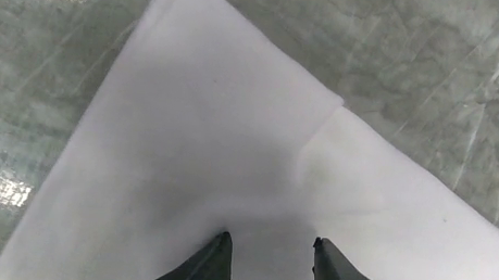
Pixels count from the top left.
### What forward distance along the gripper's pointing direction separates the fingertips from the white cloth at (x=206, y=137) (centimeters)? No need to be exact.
Roughly 2 centimeters

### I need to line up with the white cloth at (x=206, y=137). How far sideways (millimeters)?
Left 20 millimeters

